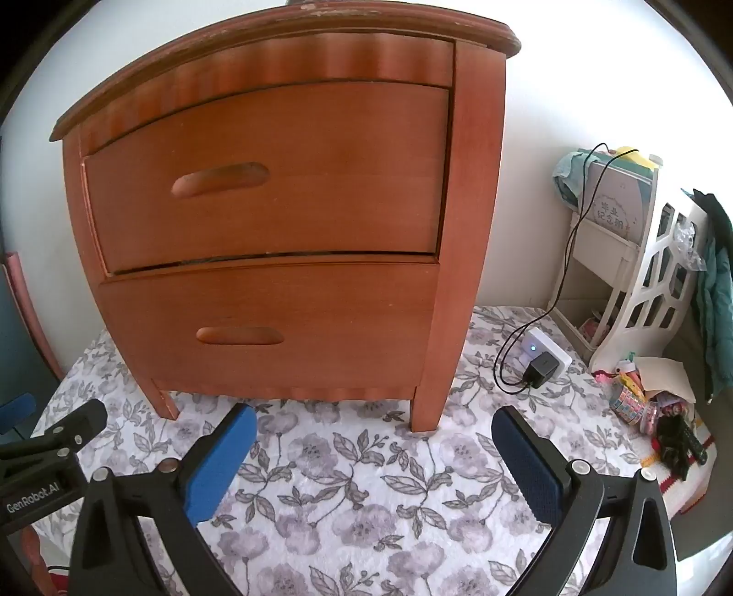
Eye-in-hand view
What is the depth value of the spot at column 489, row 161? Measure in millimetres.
About 191 millimetres from the camera.
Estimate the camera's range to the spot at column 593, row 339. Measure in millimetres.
It's roughly 577 millimetres from the lens.
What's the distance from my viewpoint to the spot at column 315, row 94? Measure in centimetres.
About 16.1 centimetres.
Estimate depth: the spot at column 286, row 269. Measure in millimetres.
I'd estimate 235 millimetres.
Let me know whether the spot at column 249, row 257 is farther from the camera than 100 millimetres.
yes
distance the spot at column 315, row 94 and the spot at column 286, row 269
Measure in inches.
Roughly 5.9 inches in a straight line.
